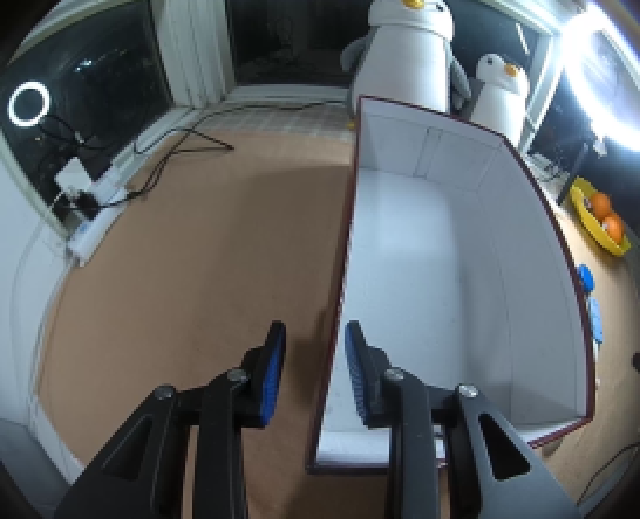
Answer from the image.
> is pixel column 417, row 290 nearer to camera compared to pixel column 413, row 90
yes
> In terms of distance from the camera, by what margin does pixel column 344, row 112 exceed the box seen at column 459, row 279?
186 mm
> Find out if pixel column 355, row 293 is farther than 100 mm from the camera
yes
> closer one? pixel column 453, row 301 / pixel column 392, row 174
pixel column 453, row 301
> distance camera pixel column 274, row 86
440 mm
